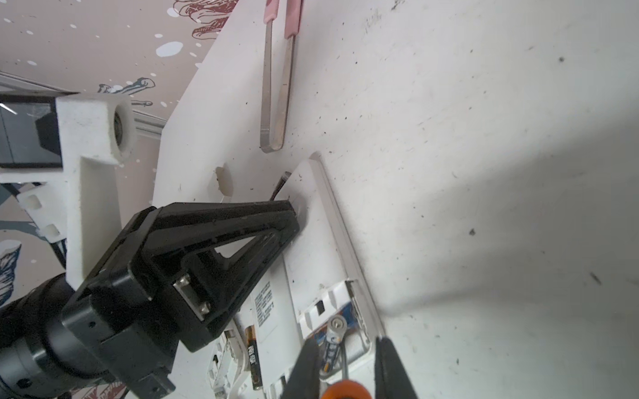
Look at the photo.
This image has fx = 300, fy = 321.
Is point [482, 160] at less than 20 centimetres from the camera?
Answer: Yes
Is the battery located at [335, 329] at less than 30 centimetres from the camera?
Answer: Yes
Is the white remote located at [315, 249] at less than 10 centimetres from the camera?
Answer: No
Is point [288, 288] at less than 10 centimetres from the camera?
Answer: No
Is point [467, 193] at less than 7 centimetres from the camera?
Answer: No
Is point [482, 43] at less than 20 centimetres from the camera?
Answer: Yes
